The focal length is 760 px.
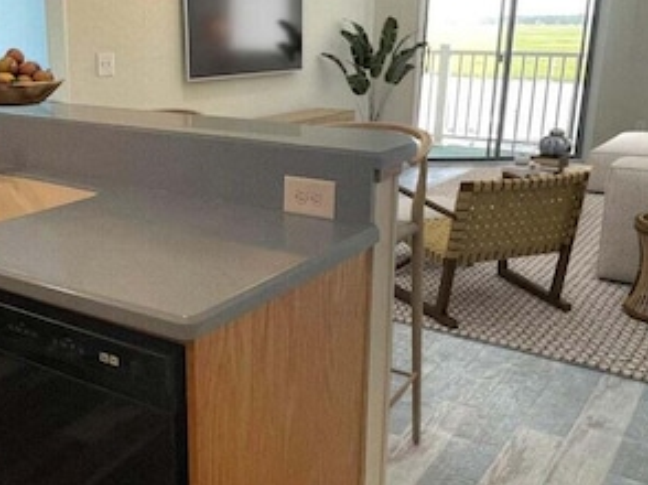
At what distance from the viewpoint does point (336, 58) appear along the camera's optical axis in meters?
6.52

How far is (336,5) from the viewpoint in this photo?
644 cm

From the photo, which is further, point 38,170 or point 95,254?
point 38,170

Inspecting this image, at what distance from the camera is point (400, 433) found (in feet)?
8.61

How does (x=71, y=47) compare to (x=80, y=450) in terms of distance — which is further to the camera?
(x=71, y=47)

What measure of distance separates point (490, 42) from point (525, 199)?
4552 millimetres

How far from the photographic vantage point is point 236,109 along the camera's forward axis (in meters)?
5.34

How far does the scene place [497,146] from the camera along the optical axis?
792 centimetres

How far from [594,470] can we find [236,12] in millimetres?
3665

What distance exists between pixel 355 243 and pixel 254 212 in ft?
0.94

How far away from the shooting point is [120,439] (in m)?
1.27

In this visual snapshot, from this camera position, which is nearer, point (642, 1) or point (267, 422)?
point (267, 422)

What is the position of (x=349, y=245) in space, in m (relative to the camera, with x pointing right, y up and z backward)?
(0.04, -0.01, -1.52)

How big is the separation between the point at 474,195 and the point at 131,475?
7.81 feet

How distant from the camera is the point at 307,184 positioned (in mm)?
1663

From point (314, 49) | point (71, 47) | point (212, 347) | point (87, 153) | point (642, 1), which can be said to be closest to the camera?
point (212, 347)

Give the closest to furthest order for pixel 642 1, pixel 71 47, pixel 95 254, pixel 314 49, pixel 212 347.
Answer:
pixel 212 347, pixel 95 254, pixel 71 47, pixel 314 49, pixel 642 1

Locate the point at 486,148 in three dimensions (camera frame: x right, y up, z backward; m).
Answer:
(1.59, 0.95, -8.00)

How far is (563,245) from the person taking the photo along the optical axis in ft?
12.4

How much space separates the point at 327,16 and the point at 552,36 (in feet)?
8.41

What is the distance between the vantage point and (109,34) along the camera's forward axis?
4015 millimetres

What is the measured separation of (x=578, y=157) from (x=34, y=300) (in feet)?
24.6

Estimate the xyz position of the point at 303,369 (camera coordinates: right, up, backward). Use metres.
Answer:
(-0.05, -0.24, -1.48)
